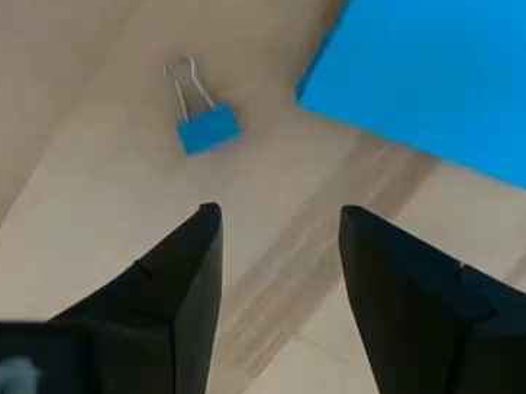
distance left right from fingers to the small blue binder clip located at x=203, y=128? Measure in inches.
left 0.7 in
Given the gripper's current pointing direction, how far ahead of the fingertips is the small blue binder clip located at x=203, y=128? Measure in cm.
2.3 cm
